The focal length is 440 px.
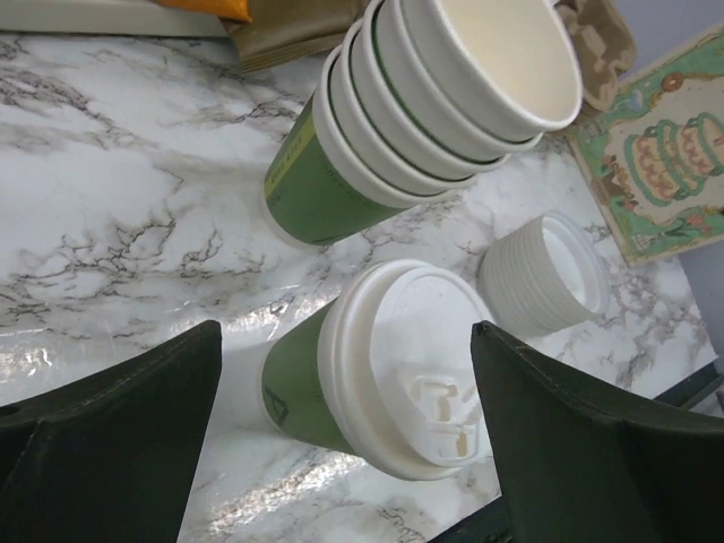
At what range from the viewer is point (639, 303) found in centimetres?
54.6

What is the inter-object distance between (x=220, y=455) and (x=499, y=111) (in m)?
0.21

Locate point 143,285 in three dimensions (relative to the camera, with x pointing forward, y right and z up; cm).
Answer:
(23.2, -11.7, -0.5)

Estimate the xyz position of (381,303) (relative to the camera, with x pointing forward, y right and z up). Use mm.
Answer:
(164, 6, -10)

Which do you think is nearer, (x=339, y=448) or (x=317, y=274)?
(x=339, y=448)

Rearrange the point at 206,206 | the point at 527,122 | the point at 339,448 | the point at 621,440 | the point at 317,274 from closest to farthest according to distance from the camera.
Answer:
1. the point at 621,440
2. the point at 527,122
3. the point at 339,448
4. the point at 206,206
5. the point at 317,274

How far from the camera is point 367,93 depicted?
17.4 cm

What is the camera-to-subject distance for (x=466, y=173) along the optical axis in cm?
19.0

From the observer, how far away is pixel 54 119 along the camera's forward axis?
0.755ft

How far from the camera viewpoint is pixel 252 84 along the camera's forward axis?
0.31 meters

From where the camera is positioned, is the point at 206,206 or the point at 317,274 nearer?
the point at 206,206

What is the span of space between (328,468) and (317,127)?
0.629 ft

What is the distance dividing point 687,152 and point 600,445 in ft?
1.78

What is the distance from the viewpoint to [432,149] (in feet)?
0.57

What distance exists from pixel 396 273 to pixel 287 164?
9.9 centimetres

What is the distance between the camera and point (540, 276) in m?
0.33

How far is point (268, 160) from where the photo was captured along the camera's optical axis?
298 millimetres

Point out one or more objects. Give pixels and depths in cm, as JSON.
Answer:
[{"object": "takeout coffee", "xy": [379, 385], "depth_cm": 15.1}]
